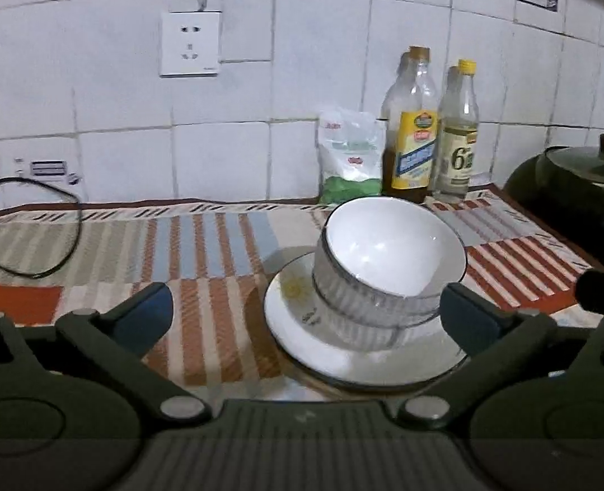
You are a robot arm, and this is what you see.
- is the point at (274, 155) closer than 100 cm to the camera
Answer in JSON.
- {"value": true}
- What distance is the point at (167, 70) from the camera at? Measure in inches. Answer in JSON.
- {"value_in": 21.0}
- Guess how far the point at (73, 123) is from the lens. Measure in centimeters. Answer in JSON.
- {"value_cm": 54.0}
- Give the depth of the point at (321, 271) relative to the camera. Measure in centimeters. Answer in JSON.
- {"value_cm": 32.1}
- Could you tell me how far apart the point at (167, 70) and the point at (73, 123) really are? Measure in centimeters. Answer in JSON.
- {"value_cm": 16.8}
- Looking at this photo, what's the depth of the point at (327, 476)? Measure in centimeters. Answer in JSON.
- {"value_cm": 5.0}
